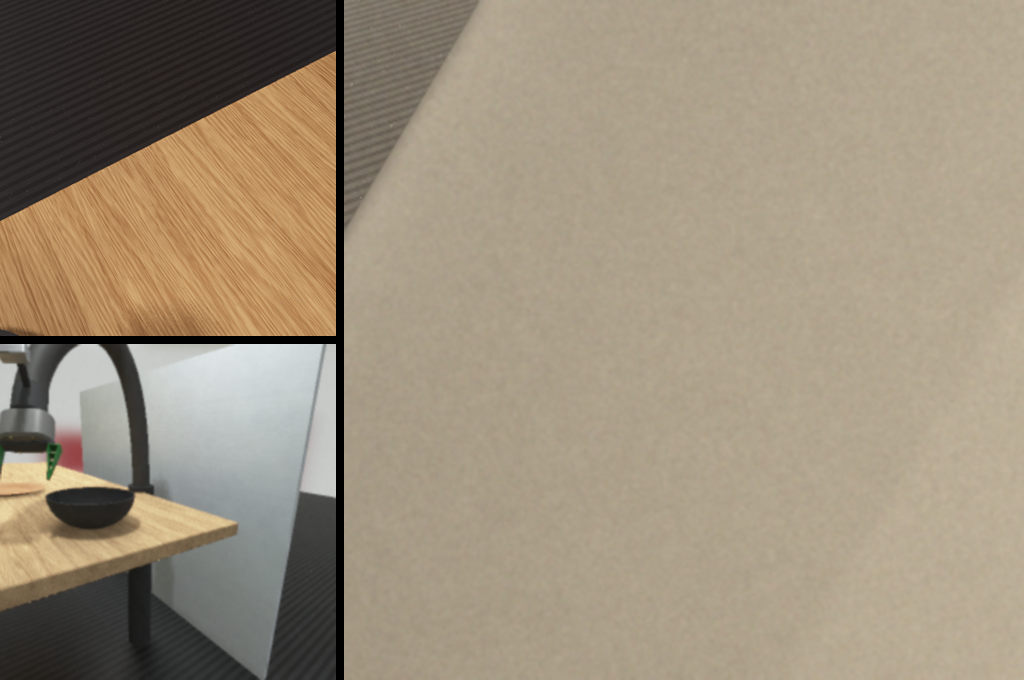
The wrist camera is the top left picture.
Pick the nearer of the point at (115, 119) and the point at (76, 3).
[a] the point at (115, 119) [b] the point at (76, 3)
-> a
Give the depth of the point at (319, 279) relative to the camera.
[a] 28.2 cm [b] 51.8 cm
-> a
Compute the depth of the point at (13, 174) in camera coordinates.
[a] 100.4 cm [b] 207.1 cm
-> a
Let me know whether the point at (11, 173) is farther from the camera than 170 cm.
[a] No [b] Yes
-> a
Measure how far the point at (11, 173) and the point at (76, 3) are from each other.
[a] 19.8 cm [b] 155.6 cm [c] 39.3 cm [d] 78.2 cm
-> d
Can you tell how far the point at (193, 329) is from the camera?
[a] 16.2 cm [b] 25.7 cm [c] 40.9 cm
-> b
